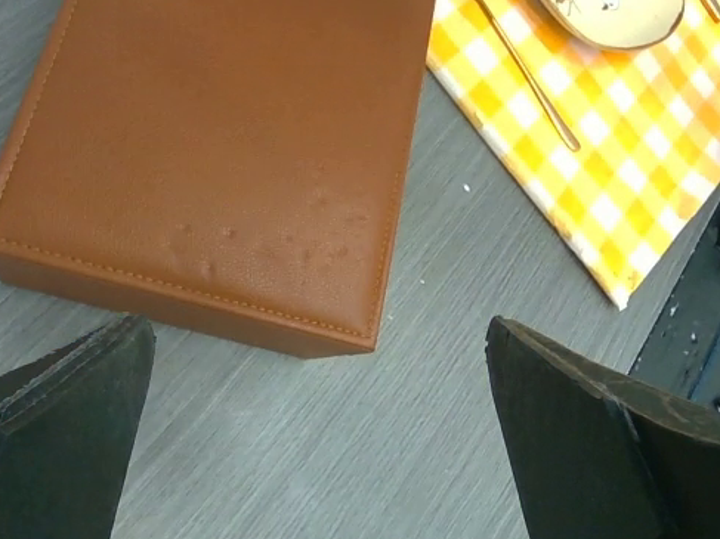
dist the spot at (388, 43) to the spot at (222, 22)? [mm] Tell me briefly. Close to 85 millimetres.
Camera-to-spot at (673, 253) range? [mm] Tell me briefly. It's about 498 millimetres away.
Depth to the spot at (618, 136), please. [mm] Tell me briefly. It's roughly 490 millimetres from the lens.
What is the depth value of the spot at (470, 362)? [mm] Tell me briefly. It's roughly 392 millimetres from the lens.
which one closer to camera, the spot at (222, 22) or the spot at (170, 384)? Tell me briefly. That would be the spot at (222, 22).
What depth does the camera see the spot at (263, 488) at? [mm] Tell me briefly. The depth is 320 millimetres.
